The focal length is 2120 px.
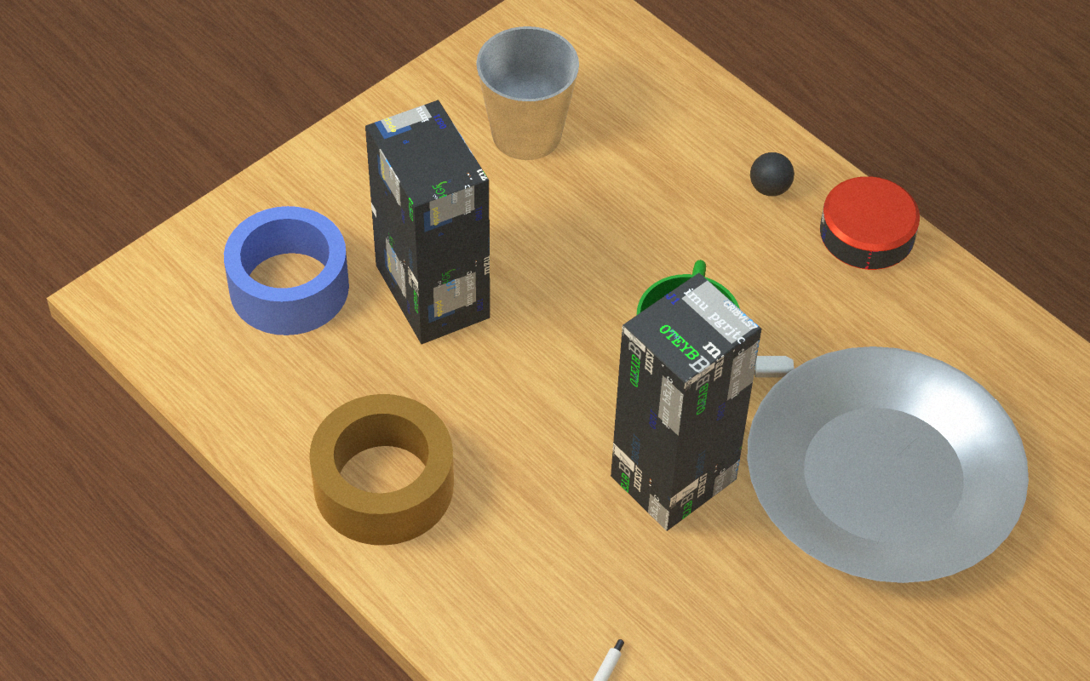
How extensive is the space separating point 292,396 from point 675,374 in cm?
38.9

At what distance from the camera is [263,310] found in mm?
1795

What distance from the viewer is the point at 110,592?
2382 millimetres

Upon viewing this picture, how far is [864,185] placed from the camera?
1.884 m

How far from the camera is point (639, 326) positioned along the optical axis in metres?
1.570

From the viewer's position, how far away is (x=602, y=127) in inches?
77.41

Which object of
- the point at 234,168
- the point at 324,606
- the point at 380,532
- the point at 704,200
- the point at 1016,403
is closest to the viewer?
the point at 380,532

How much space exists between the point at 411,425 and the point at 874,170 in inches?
47.99

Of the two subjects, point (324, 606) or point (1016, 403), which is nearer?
point (1016, 403)

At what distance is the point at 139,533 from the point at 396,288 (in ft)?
2.432

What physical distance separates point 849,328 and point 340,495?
475 millimetres

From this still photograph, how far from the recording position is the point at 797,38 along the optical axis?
2.908m

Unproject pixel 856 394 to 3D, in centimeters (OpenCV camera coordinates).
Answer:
(26.2, 4.6, 178.3)

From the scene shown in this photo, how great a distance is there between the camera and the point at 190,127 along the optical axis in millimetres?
2794

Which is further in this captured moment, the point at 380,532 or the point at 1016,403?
the point at 1016,403

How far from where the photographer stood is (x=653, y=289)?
175.9 cm

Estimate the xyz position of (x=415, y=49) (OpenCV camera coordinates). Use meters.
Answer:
(-0.177, -0.396, 2.884)
